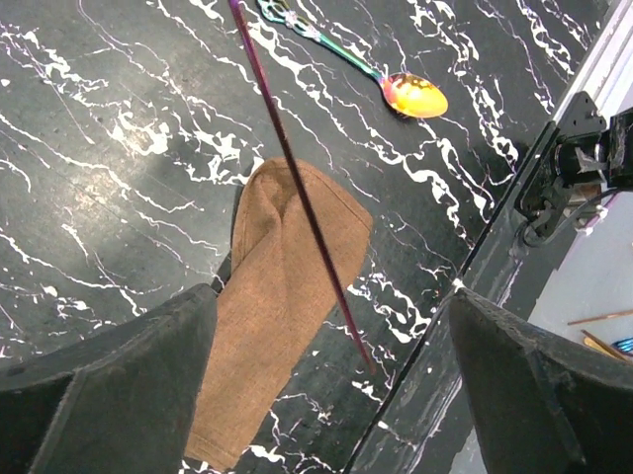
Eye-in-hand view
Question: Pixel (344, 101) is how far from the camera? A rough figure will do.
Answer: ~41 centimeters

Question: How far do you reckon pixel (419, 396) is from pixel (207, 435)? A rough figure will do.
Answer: ~23 centimeters

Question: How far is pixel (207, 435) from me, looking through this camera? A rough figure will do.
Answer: ~33 centimeters

